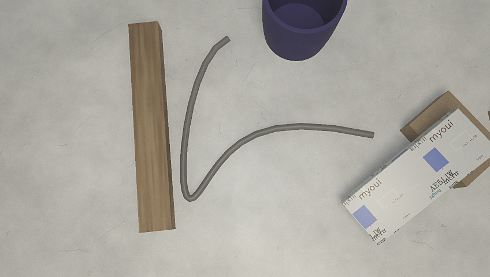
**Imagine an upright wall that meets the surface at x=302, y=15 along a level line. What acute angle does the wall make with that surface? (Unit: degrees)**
90°

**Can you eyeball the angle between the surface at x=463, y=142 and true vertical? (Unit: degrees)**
75°

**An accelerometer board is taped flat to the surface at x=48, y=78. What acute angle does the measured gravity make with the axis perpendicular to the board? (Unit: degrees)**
0°

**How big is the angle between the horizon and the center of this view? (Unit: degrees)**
79°

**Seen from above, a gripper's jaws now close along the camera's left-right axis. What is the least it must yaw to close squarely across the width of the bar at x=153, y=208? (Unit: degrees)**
6°

